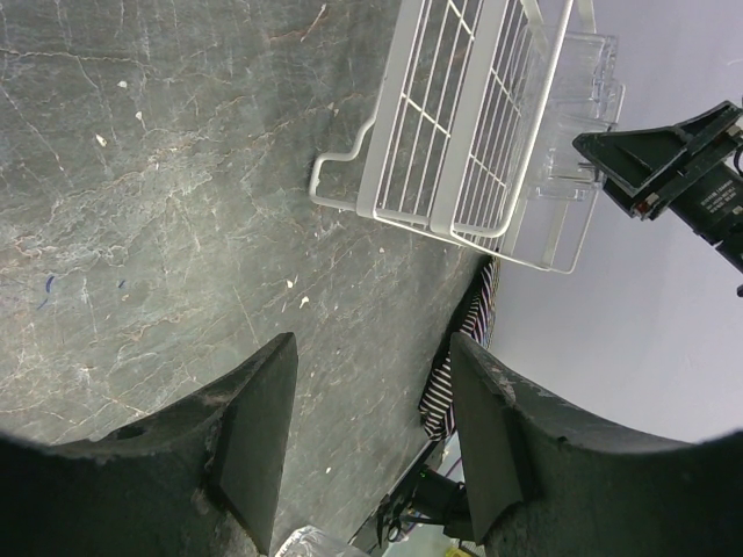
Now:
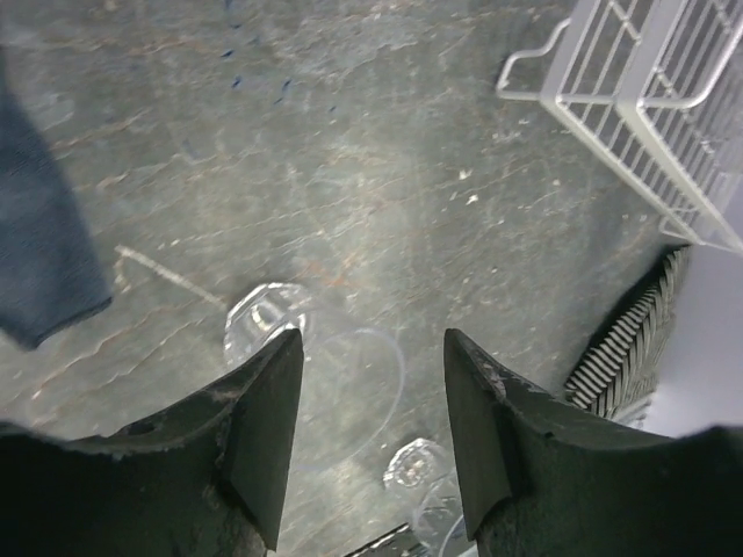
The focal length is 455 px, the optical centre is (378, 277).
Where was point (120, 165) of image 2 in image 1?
out of view
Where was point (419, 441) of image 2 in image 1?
[297, 532]
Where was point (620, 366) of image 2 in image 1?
hidden
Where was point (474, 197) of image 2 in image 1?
[305, 298]
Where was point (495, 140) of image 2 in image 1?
[316, 238]
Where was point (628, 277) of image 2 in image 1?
[455, 297]
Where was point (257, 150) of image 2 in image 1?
[25, 370]
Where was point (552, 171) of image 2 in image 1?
[375, 242]
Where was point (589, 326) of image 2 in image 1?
[430, 351]
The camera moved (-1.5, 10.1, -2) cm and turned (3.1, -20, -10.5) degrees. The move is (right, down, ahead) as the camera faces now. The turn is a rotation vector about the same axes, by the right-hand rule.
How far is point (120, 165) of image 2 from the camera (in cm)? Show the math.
In image 1: out of view, so can't triangulate
Depth by eye ≈ 21.6 cm
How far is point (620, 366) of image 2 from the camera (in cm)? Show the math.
In image 1: hidden, so can't triangulate
Depth by eye ≈ 57.6 cm
